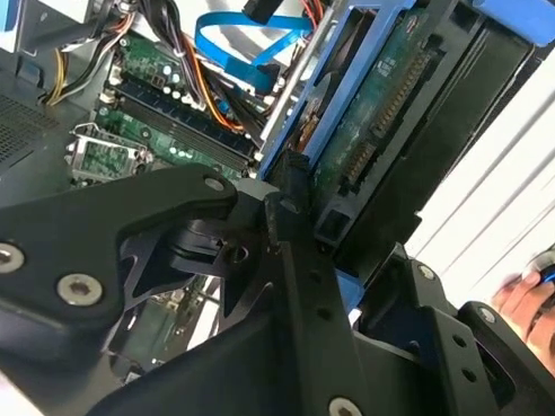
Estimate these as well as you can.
In the depth comparison of the spot at pixel (280, 115) and the spot at pixel (510, 206), the closer one is the spot at pixel (280, 115).
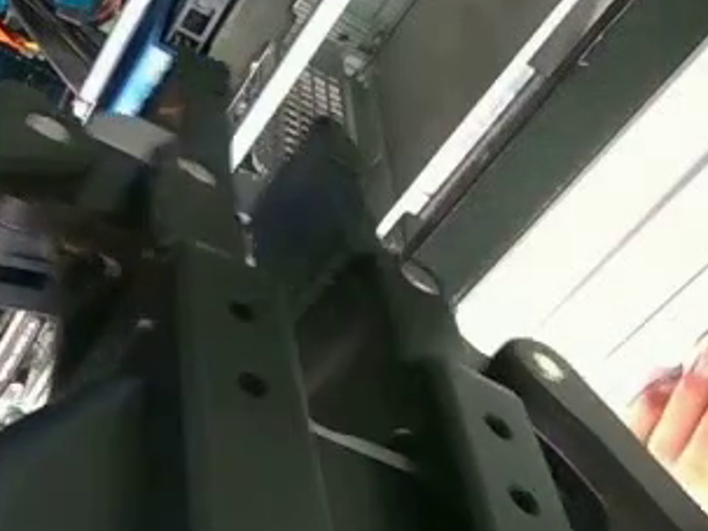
In the depth comparison of the spot at pixel (389, 279) and the spot at pixel (197, 274), the closer one is the spot at pixel (197, 274).
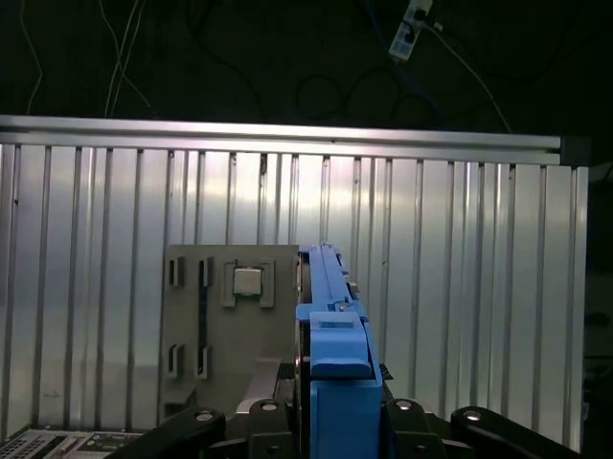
In the depth comparison of the spot at pixel (232, 303) and the spot at pixel (199, 35), the closer one is the spot at pixel (232, 303).
